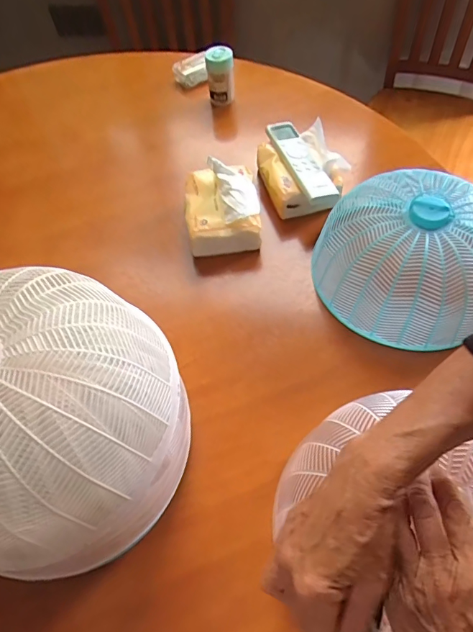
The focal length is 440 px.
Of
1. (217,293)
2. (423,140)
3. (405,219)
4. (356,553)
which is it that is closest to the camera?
(356,553)

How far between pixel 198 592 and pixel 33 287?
0.312m

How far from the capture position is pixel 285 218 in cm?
63.8

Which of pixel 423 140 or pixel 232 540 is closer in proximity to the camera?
pixel 232 540

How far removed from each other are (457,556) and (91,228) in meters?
0.590

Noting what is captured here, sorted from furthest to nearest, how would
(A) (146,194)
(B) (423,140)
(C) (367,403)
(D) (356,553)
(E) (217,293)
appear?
1. (B) (423,140)
2. (A) (146,194)
3. (E) (217,293)
4. (C) (367,403)
5. (D) (356,553)

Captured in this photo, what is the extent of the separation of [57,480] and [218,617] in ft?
0.693

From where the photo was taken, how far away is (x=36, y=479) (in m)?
0.300

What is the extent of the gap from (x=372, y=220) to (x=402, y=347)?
0.502 ft

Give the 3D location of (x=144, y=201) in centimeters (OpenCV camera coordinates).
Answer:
(-14.1, -17.5, 66.8)

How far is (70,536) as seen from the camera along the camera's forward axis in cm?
32.6

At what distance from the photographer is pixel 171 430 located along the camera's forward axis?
14.83 inches

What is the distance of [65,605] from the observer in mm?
397

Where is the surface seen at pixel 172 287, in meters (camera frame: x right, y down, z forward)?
(-0.087, -0.039, 0.600)

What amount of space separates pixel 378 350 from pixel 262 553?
25.7 cm

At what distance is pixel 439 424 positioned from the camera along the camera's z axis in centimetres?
28.4

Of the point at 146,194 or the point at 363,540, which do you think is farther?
the point at 146,194

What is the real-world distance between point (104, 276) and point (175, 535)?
13.72 inches

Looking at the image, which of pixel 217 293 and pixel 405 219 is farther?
pixel 217 293

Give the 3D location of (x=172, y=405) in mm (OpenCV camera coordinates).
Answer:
(-56, 78, 379)

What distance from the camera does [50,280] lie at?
351 millimetres

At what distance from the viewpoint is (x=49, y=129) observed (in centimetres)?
84.5

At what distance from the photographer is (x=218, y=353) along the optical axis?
52.3 centimetres
